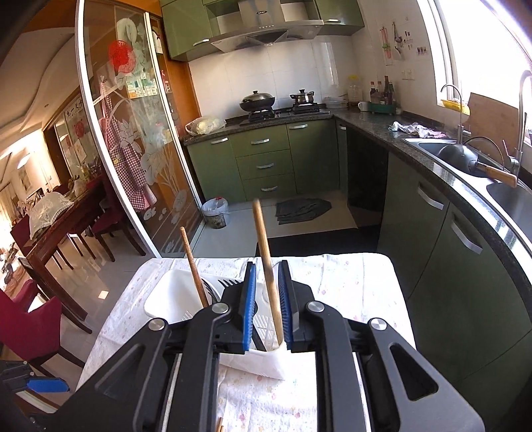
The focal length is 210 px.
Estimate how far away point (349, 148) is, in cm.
124.5
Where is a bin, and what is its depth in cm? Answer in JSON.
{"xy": [216, 213], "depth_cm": 176.2}
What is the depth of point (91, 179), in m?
1.598
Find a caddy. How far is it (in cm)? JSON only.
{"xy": [170, 301], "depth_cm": 19.4}
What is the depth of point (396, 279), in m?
0.300
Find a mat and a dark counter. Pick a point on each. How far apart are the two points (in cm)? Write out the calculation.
Mat: at (303, 209), depth ~ 181.0 cm
Dark counter: at (409, 148), depth ~ 57.8 cm
Gap in the image plane ~ 25.0 cm
Depth gap = 181.0 - 57.8 = 123.2 cm
Total distance = sqrt(gap in the image plane**2 + depth gap**2) = sqrt(25.0**2 + 123.2**2) = 125.7 cm
